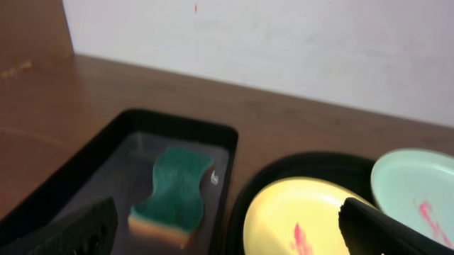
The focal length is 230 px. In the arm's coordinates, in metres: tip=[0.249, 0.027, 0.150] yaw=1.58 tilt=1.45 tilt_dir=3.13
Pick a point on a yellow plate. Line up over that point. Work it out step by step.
Yellow plate: at (292, 215)
Going straight down, the gripper lands: below the picture
Offset right in the picture ≈ 0.102 m
Offset up in the picture ≈ 0.115 m
Picture right, in the arm's axes = (cos(yaw), sin(yaw)) = (cos(1.58), sin(1.58)) = (-0.009, 1.000)
Picture up, in the arm's axes = (-sin(yaw), cos(yaw)) = (-1.000, -0.009)
Move = offset right · picture right + offset up · picture up = 0.102 · (-0.009, 1.000) + 0.115 · (-1.000, -0.009) = (-0.116, 0.101) m
Target = tip + move = (0.249, 0.027) + (-0.116, 0.101) = (0.133, 0.128) m
Distance to move = √((-0.116)² + 0.101²) = 0.154 m
Lined up to begin with (within 0.02 m)? 0.154 ≥ 0.02, so no
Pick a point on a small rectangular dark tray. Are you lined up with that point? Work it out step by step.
Small rectangular dark tray: at (108, 171)
Going straight down, the gripper lands: below the picture
Offset right in the picture ≈ -0.140 m
Offset up in the picture ≈ 0.165 m
Picture right, in the arm's axes = (cos(yaw), sin(yaw)) = (cos(1.58), sin(1.58)) = (-0.009, 1.000)
Picture up, in the arm's axes = (-sin(yaw), cos(yaw)) = (-1.000, -0.009)
Move = offset right · picture right + offset up · picture up = -0.140 · (-0.009, 1.000) + 0.165 · (-1.000, -0.009) = (-0.164, -0.141) m
Target = tip + move = (0.249, 0.027) + (-0.164, -0.141) = (0.085, -0.114) m
Distance to move = √((-0.164)² + (-0.141)²) = 0.216 m
Lined up (within 0.02 m)? 0.216 ≥ 0.02, so no
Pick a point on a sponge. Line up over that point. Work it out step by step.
Sponge: at (166, 217)
Going straight down, the gripper lands: below the picture
Offset right in the picture ≈ -0.043 m
Offset up in the picture ≈ 0.082 m
Picture right, in the arm's axes = (cos(yaw), sin(yaw)) = (cos(1.58), sin(1.58)) = (-0.009, 1.000)
Picture up, in the arm's axes = (-sin(yaw), cos(yaw)) = (-1.000, -0.009)
Move = offset right · picture right + offset up · picture up = -0.043 · (-0.009, 1.000) + 0.082 · (-1.000, -0.009) = (-0.082, -0.044) m
Target = tip + move = (0.249, 0.027) + (-0.082, -0.044) = (0.167, -0.017) m
Distance to move = √((-0.082)² + (-0.044)²) = 0.093 m
Lined up to begin with (within 0.02 m)? 0.093 ≥ 0.02, so no
